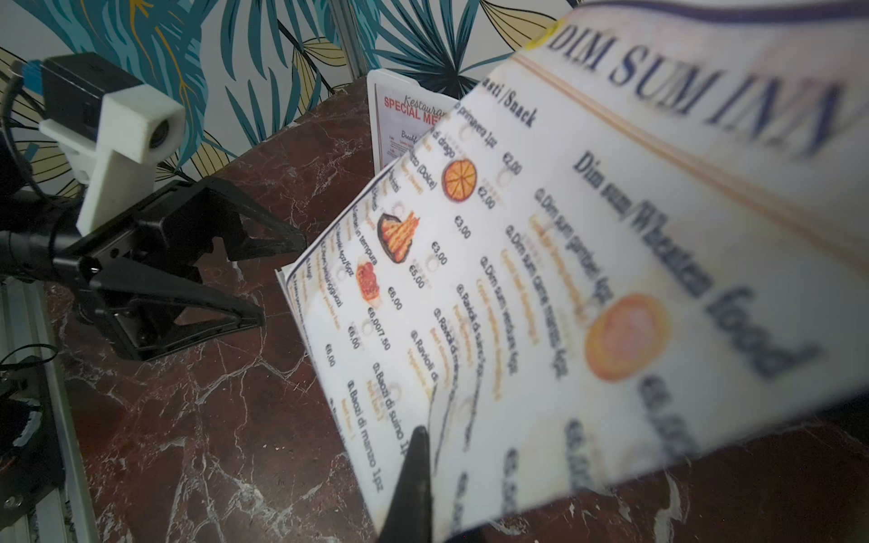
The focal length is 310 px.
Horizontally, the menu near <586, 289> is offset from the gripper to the right.
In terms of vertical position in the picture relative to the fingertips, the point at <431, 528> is further down.
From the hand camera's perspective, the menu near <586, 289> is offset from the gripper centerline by 5cm up.
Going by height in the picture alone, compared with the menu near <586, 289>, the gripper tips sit lower.
